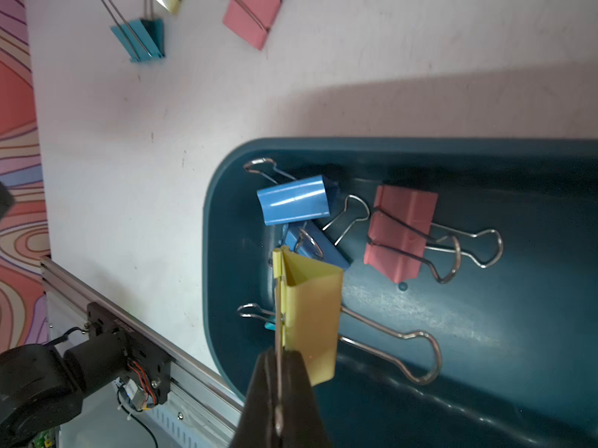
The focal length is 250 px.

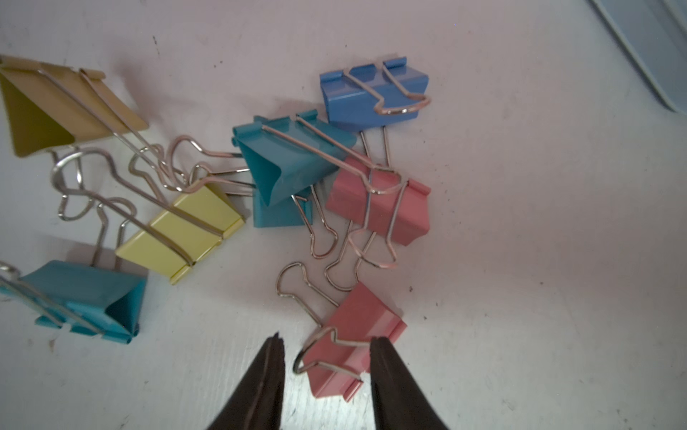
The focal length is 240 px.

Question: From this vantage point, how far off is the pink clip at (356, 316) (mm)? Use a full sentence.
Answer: The pink clip at (356, 316) has a depth from the camera of 129 mm.

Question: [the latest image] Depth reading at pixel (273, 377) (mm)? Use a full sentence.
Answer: From where the picture was taken, pixel (273, 377) is about 77 mm away.

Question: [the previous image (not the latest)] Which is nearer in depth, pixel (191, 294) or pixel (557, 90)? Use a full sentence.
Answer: When pixel (191, 294) and pixel (557, 90) are compared by distance to the camera, the closer is pixel (557, 90).

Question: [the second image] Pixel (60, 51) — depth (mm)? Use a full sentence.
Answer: The camera depth at pixel (60, 51) is 138 mm.

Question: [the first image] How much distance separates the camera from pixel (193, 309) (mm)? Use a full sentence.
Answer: The z-distance from the camera to pixel (193, 309) is 283 mm.

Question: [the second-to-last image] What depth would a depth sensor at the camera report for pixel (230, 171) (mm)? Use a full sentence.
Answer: The depth of pixel (230, 171) is 153 mm.

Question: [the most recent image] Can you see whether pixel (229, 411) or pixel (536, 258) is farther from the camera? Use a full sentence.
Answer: Of the two, pixel (229, 411) and pixel (536, 258), the farther is pixel (536, 258).

